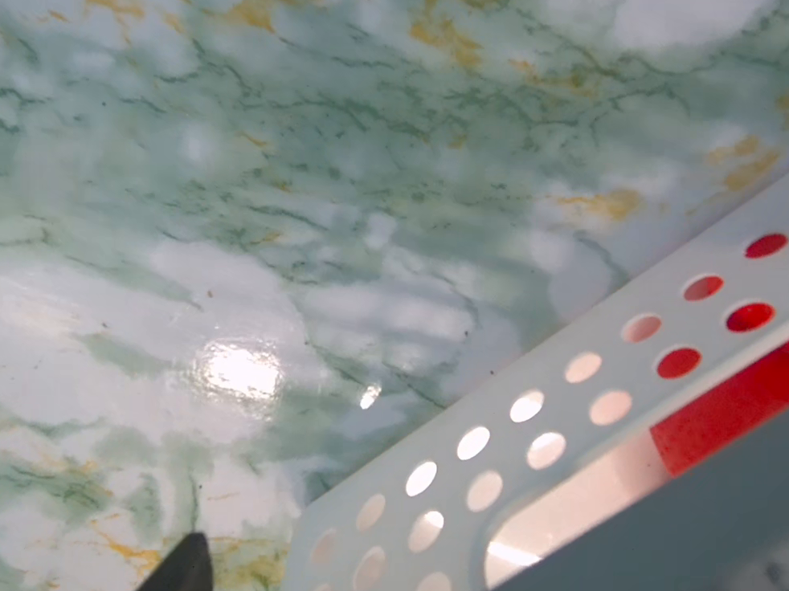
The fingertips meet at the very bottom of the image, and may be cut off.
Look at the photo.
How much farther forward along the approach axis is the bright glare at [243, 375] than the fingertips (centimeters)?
5.2 centimeters

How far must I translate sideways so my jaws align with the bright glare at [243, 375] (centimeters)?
left: 3.6 centimeters

